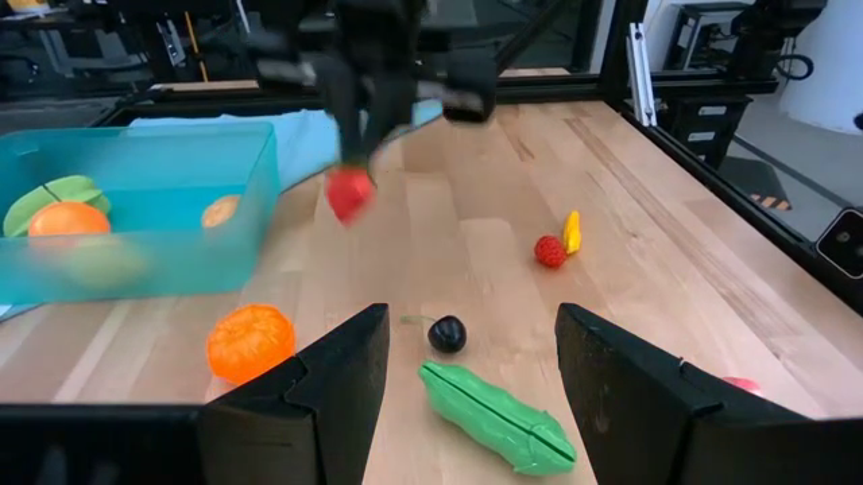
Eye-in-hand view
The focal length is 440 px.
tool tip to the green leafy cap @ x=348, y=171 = 21 cm
